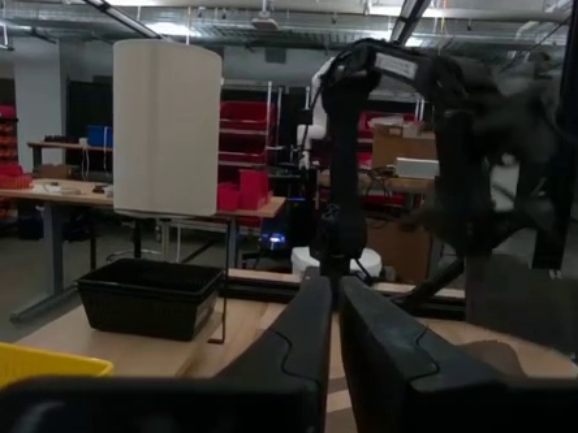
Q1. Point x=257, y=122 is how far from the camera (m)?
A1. 3.773 m

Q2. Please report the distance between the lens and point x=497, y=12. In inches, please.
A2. 142.8 in

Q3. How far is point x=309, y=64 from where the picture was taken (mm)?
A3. 4708 mm

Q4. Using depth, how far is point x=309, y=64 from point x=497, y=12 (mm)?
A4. 1929 mm

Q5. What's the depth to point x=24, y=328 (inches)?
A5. 96.3 in

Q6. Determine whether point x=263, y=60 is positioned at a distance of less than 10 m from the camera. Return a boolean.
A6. true

